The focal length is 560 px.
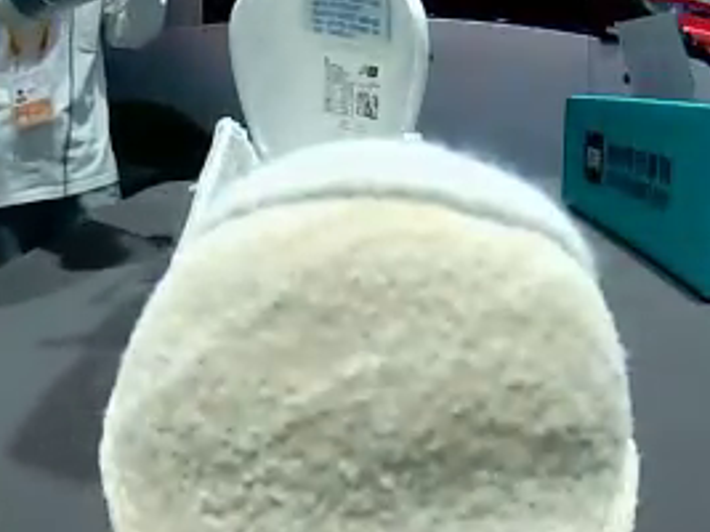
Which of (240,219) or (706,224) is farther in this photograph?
(706,224)

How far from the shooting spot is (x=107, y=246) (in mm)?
542

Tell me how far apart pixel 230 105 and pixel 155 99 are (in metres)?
0.37

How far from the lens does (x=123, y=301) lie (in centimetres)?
37.9

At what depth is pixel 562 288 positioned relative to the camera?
0.06m

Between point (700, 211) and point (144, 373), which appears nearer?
point (144, 373)

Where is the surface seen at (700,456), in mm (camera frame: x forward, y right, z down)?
(187, 140, 72)

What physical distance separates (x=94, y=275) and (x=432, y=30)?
2297mm

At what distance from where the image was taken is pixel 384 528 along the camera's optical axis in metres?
0.06

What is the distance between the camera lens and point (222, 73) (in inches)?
97.69

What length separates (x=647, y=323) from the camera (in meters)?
0.32

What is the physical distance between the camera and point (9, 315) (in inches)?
14.26

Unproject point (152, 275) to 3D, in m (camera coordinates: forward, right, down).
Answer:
(0.434, -0.162, 0.004)

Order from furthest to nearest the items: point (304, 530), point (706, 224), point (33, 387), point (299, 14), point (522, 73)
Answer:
point (522, 73) > point (706, 224) > point (33, 387) > point (299, 14) > point (304, 530)

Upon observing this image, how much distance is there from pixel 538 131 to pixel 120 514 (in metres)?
2.68

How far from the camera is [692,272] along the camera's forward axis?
0.37 meters

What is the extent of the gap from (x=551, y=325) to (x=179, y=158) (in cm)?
269.2

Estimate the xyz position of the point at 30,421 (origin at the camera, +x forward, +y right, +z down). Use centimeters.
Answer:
(22.7, -15.4, 6.8)

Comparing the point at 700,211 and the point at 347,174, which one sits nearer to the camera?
the point at 347,174

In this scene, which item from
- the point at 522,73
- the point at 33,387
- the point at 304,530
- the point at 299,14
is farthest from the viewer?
the point at 522,73

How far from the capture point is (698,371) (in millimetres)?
255

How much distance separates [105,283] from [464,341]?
1.393ft

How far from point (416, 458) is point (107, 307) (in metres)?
0.36
